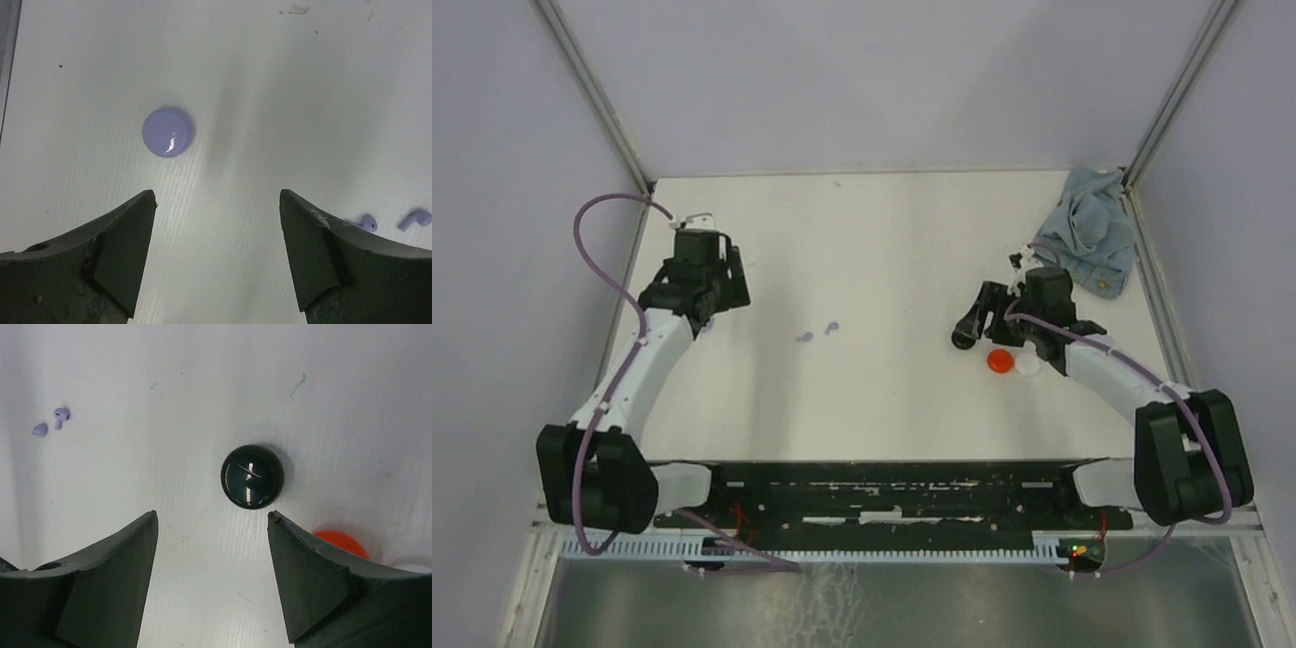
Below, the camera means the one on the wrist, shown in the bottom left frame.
the black disc at x=251, y=477 ahead of fingertips along the approach axis: 45 millimeters
gripper lateral delta to the black disc at x=251, y=477: Right: 28 millimeters
